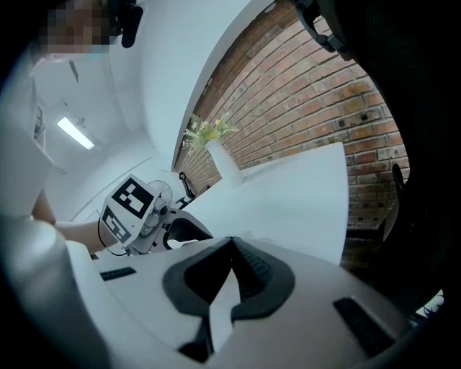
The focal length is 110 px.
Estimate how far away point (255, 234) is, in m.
0.186
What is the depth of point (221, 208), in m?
0.366
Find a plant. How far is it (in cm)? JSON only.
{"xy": [206, 130], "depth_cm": 43.2}
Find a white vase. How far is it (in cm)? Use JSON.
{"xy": [225, 163], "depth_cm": 47.2}
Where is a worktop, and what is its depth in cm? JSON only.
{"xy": [294, 194], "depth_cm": 21.7}
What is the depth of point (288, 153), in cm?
58.1
